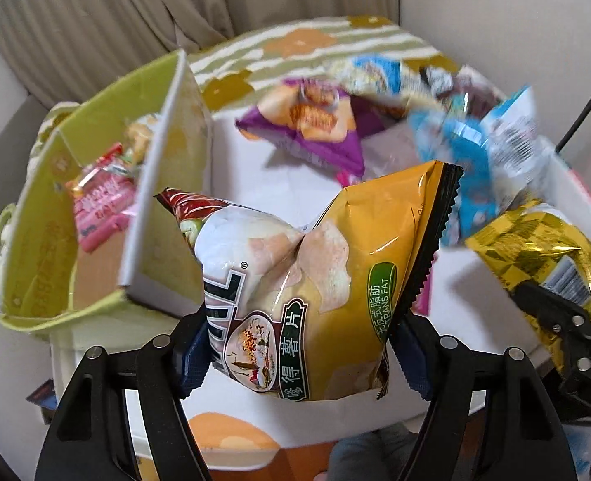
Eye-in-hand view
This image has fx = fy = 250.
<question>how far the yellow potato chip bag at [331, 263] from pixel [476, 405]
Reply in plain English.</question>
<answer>Straight line: 196 millimetres.</answer>
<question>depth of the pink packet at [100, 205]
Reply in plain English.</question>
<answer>About 272 millimetres from the camera.</answer>
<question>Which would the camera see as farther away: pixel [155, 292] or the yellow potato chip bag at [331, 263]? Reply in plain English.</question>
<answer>It would be pixel [155, 292].</answer>
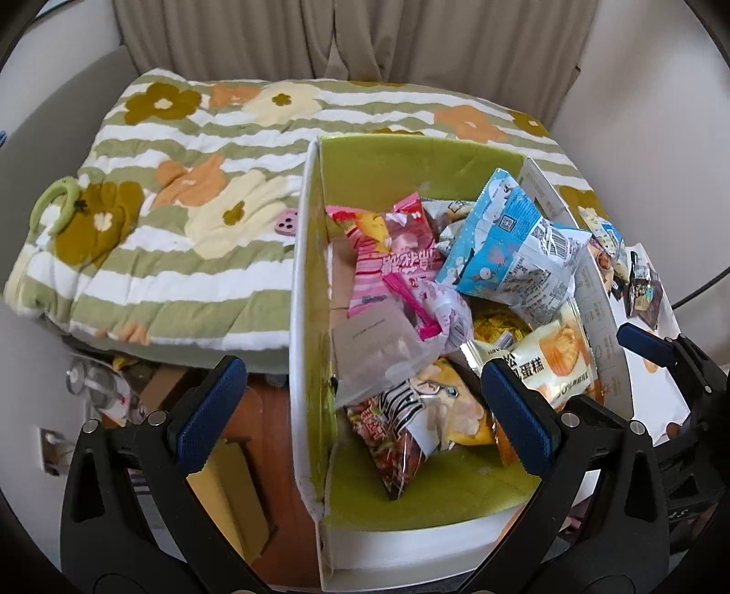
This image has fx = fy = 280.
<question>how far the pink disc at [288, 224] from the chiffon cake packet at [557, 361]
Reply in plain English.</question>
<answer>Straight line: 571 millimetres.</answer>
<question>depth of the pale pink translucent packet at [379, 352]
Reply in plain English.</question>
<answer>About 214 millimetres from the camera.</answer>
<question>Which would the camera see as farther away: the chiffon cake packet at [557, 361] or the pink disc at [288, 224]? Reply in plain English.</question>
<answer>It would be the pink disc.</answer>
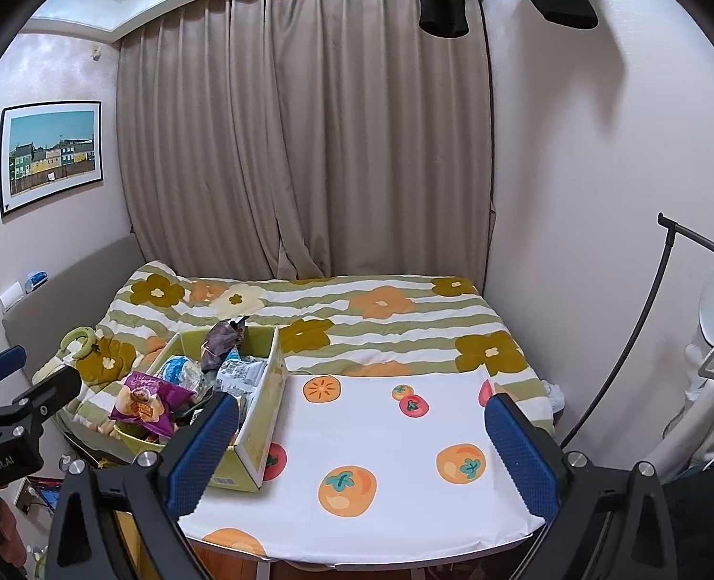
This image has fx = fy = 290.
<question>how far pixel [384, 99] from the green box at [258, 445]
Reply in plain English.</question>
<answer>Straight line: 1538 millimetres.</answer>
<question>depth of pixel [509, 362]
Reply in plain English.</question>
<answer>About 890 millimetres from the camera.</answer>
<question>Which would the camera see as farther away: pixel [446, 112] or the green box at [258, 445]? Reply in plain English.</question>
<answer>It would be pixel [446, 112].</answer>
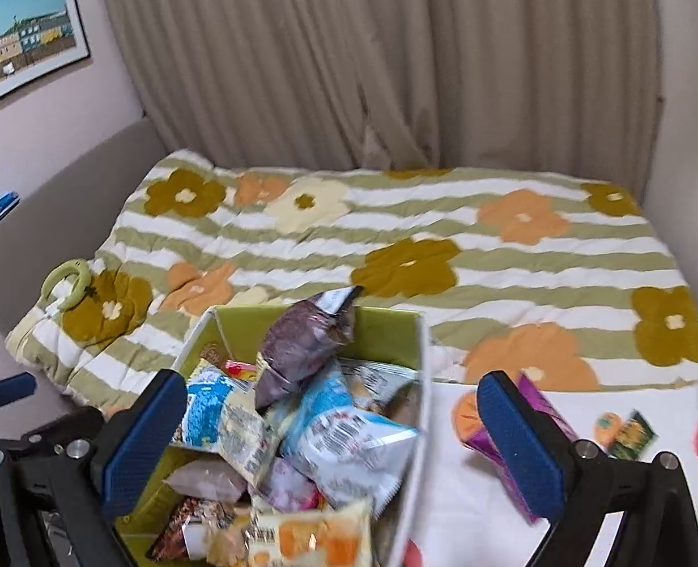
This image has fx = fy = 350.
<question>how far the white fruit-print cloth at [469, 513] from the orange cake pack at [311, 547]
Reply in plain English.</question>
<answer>Straight line: 189 millimetres.</answer>
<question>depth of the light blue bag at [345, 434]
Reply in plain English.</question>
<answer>About 251 millimetres from the camera.</answer>
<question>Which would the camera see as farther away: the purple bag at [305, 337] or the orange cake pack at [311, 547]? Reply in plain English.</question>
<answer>It would be the purple bag.</answer>
